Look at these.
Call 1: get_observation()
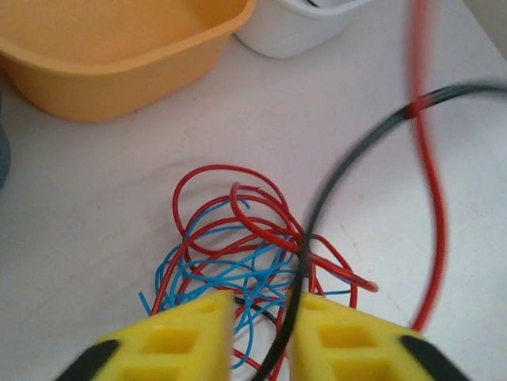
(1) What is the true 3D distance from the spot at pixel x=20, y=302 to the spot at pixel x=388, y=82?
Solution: 361 millimetres
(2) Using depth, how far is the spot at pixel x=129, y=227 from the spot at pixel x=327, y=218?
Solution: 142 millimetres
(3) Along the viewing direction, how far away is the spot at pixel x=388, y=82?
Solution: 335 millimetres
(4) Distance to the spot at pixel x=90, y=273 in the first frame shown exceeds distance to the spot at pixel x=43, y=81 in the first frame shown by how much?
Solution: 23 millimetres
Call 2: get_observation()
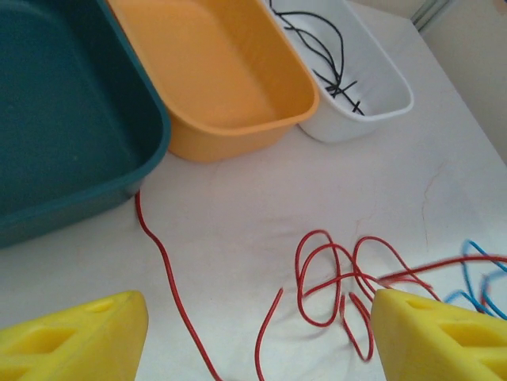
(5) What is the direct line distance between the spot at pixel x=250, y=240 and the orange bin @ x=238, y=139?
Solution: 89 millimetres
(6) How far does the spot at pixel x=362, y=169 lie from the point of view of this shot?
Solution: 384 millimetres
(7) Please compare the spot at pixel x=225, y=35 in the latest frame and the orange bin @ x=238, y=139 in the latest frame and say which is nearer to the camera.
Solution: the orange bin @ x=238, y=139 in the latest frame
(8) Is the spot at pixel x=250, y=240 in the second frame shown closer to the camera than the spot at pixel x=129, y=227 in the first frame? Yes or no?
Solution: no
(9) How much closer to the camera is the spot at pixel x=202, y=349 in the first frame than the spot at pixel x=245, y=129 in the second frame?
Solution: 184 millimetres
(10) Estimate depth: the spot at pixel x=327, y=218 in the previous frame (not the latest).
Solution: 241 millimetres
